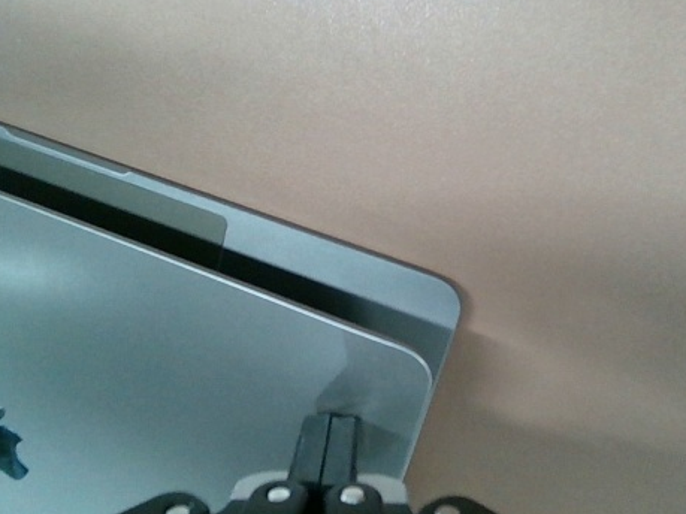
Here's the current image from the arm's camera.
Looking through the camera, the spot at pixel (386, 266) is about 18.9 centimetres away.
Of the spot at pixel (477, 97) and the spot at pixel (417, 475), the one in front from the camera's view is the spot at pixel (477, 97).
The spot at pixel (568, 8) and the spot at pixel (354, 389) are 12.6 centimetres apart.
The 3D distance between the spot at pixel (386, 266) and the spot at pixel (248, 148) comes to 6.3 centimetres.
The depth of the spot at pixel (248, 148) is 20.0 centimetres.
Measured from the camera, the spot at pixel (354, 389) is 16.8 centimetres away.
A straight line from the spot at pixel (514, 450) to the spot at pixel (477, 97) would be 11.9 centimetres long.
